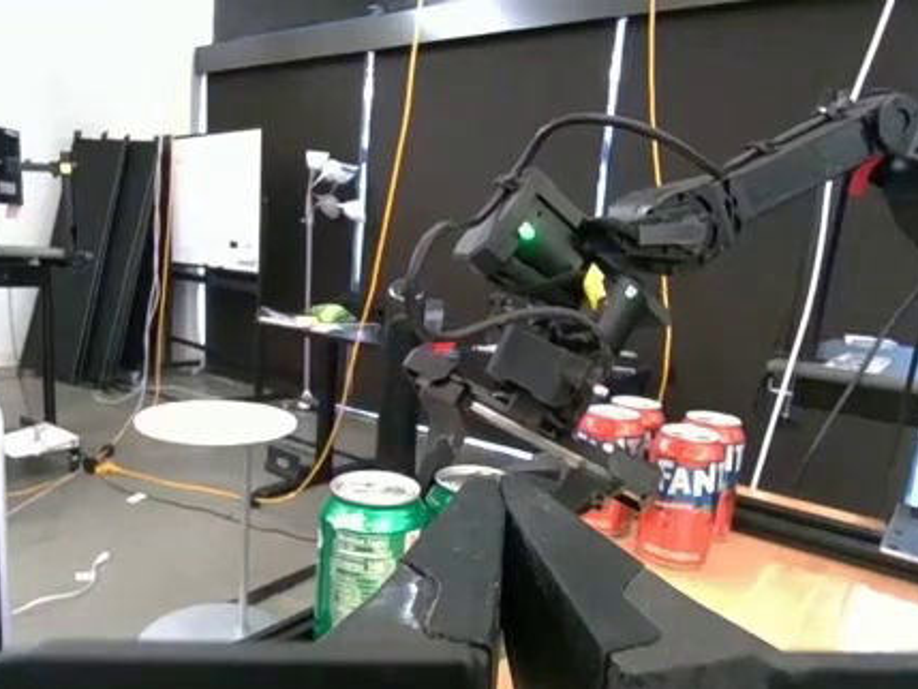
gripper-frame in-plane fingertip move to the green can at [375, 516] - left: 0.04 metres / down: 0.15 metres
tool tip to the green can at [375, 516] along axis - 0.25 metres
